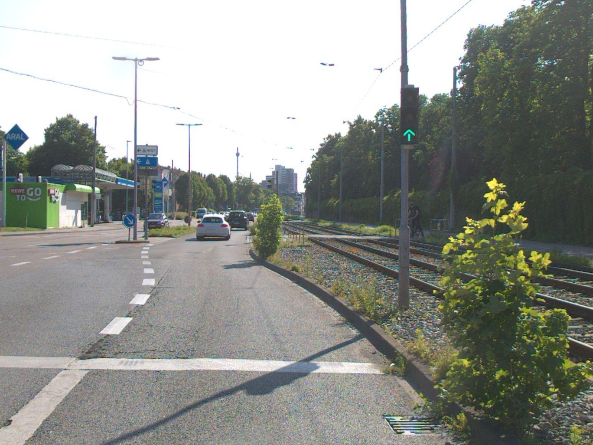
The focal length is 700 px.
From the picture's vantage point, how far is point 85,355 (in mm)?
7541

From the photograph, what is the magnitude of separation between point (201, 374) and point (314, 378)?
1.09m

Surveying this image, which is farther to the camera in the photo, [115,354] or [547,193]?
[547,193]

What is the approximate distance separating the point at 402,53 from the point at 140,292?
6.54 meters

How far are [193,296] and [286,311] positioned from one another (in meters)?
2.39

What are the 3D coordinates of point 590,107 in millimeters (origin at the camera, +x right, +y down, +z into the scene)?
(16540, -6176, 40361)

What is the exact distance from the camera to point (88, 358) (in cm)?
728

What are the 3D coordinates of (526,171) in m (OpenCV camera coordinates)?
(12.03, -2.57, 37.48)

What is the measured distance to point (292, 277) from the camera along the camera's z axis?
16.4 metres

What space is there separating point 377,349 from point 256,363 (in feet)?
5.51

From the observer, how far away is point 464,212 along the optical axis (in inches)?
1818

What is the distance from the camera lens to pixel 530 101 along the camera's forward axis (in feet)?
133

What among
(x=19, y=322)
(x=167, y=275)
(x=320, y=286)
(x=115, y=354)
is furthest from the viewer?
(x=167, y=275)

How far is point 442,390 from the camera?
5133 millimetres

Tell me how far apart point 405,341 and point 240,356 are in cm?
197

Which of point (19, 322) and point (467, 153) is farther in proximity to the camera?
point (467, 153)

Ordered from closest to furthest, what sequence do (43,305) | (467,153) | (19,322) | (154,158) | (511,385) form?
(511,385) < (19,322) < (43,305) < (154,158) < (467,153)

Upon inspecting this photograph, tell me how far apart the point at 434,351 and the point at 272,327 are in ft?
9.63

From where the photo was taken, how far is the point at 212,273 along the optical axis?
17.8 m

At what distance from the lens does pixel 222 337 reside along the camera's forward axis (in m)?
8.69

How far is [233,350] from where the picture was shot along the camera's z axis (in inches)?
311

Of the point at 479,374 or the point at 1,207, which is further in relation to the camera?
the point at 1,207

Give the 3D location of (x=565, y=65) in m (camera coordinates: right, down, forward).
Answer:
(14.30, -7.95, 38.02)
